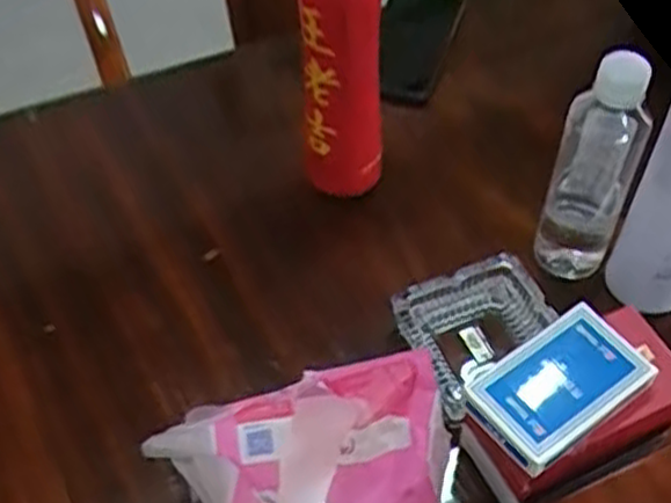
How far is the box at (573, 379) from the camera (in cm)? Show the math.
Edges: (490, 436), (616, 331)
Actual size ~ 9.7 cm
Apparent size = sqrt((616 - 490)**2 + (436 - 331)**2) = 164 px
Focal length ~ 840 px
Depth = focal length * actual size / apparent size = 840 * 9.7 / 164 = 49.7 cm
